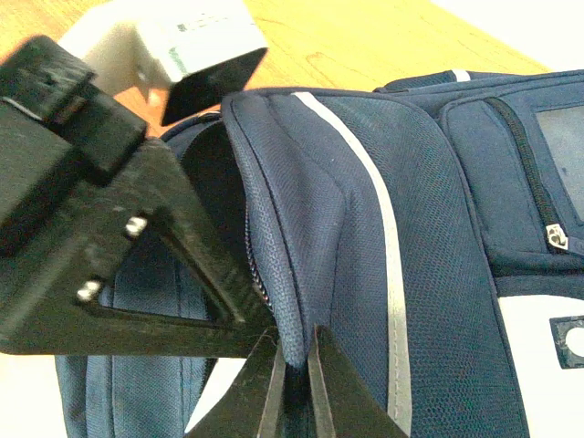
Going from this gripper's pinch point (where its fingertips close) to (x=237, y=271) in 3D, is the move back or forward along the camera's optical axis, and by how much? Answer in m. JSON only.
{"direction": "forward", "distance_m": 0.033}

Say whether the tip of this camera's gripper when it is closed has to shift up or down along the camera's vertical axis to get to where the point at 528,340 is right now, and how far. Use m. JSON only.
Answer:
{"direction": "down", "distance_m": 0.038}

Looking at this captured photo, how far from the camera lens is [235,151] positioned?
118 millimetres

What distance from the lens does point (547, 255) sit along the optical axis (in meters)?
0.231

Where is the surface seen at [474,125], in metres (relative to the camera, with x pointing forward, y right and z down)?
(0.241, 0.123, -0.063)

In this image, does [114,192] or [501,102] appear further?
[501,102]

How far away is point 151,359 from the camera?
0.166m

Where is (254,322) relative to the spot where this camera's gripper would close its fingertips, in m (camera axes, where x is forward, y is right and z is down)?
(0.034, -0.015, 0.004)

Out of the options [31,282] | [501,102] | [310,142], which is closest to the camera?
[31,282]

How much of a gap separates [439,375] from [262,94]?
148 millimetres

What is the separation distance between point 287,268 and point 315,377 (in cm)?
3.0

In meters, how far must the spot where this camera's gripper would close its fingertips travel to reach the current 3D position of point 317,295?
0.015

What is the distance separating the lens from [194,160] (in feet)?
0.624

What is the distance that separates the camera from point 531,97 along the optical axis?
253mm

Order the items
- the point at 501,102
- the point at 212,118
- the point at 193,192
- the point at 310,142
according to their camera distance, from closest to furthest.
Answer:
the point at 193,192
the point at 310,142
the point at 212,118
the point at 501,102

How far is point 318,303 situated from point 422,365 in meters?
0.068

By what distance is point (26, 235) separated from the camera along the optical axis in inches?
3.47

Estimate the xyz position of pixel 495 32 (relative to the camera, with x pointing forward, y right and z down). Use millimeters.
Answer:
(469, 270, -247)

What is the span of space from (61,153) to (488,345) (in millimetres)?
180

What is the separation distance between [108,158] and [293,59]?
0.394 m

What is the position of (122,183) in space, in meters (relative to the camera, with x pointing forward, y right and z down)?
(0.102, -0.049, -0.010)

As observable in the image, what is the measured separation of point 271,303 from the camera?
8.7cm

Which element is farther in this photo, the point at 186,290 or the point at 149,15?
the point at 186,290

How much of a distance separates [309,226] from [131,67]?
87 millimetres

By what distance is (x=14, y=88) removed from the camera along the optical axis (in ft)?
0.274

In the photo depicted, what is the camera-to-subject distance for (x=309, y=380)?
0.071 metres

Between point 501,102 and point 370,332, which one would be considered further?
point 501,102
